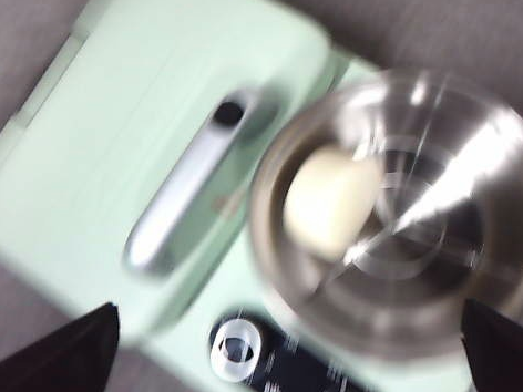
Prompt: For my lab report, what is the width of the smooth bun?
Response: 4.6 centimeters

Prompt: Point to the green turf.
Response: not in frame

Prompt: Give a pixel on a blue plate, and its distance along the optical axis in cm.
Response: no blue plate in this image

